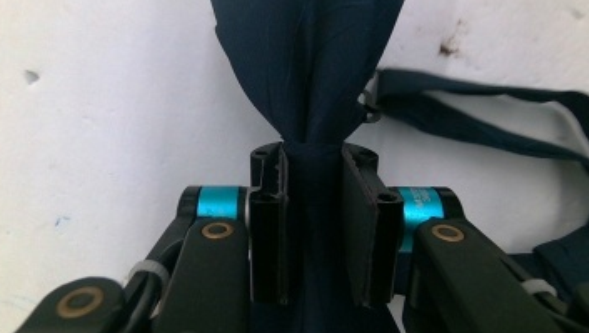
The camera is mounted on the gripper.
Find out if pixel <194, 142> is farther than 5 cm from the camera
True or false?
True
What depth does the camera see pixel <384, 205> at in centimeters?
7.1 cm
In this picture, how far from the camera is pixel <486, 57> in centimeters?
11.6 cm
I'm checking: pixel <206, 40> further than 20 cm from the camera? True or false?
False
